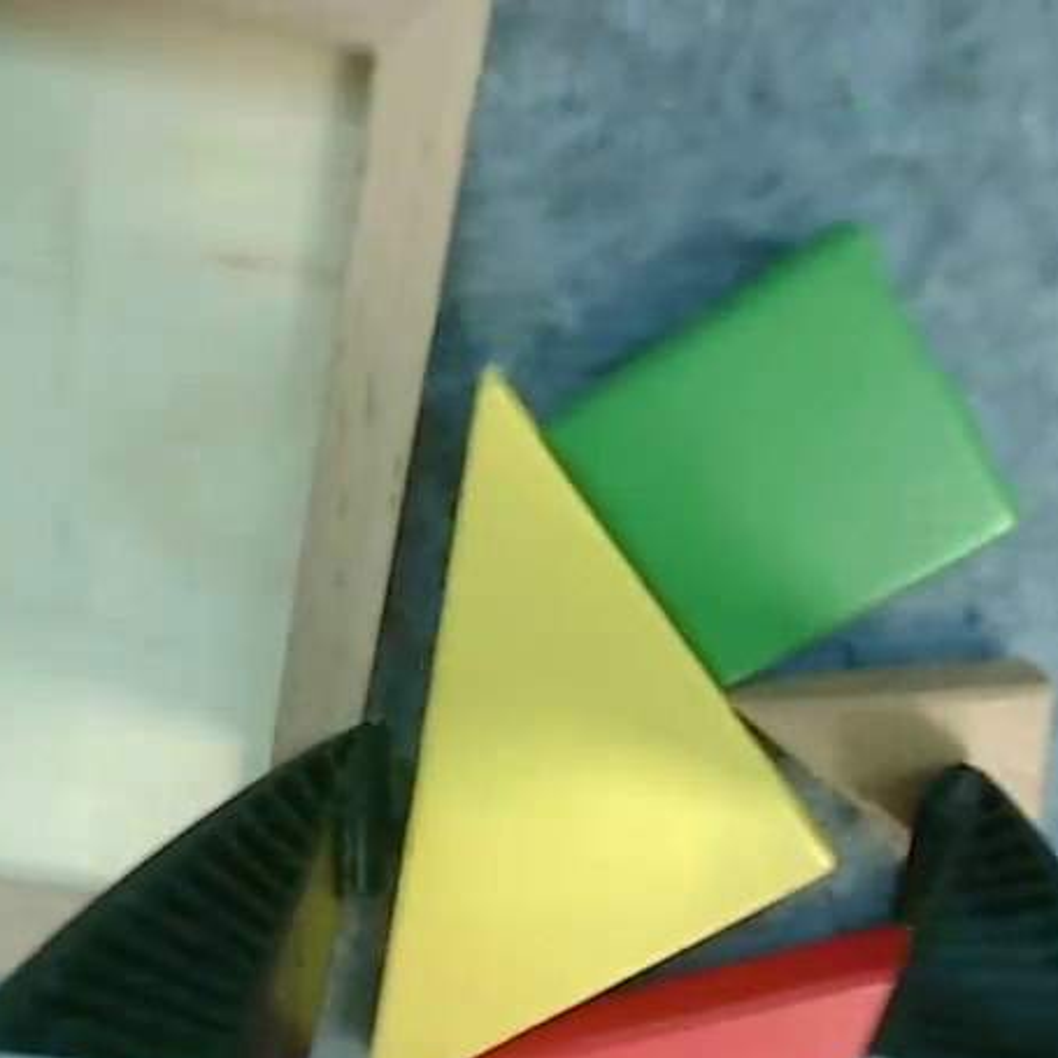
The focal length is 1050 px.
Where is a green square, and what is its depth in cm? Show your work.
Position in the image: (773, 454)
Endpoints: (625, 557), (937, 370)
Size in pixels = √((937 − 625)² + (557 − 370)²) = 364 px
Actual size ≈ 3.4 cm
Distance from the camera = focal length × actual size ÷ size in pixels = 1050 × 3.4 ÷ 364 = 9.8 cm
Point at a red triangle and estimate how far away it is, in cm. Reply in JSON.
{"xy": [703, 1049], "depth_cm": 12.8}
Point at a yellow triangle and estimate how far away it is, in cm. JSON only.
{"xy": [575, 754], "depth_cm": 11.5}
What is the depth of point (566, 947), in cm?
12.3
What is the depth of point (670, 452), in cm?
10.5
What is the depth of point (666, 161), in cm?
10.4
